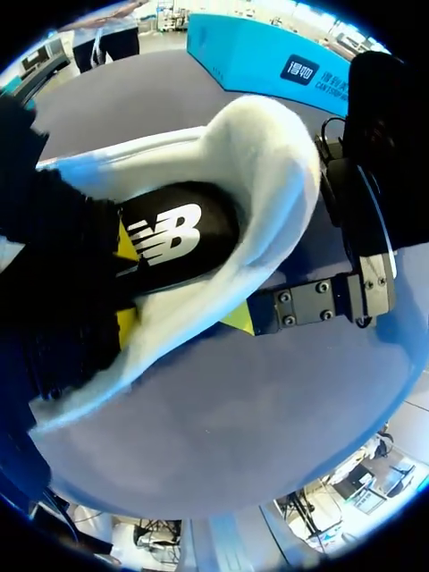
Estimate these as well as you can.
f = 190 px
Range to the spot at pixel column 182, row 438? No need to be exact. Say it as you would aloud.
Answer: one hundred thirty-three millimetres
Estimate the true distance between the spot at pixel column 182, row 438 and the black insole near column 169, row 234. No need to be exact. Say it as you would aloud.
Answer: one hundred seventy-six millimetres
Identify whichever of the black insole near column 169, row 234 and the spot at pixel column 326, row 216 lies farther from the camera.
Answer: the spot at pixel column 326, row 216
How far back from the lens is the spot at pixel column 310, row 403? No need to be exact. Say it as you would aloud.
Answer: one hundred fifty millimetres
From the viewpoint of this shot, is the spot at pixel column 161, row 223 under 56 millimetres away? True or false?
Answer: false
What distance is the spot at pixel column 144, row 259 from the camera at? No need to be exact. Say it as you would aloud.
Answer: one hundred two millimetres
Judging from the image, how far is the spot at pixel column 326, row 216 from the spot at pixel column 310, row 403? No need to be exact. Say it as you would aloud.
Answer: one hundred ninety-nine millimetres
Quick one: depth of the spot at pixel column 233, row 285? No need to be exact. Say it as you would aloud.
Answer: sixty-seven millimetres
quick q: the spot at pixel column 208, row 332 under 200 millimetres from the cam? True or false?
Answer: true
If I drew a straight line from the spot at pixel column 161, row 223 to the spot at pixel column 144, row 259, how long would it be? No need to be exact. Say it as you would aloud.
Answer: twenty-two millimetres
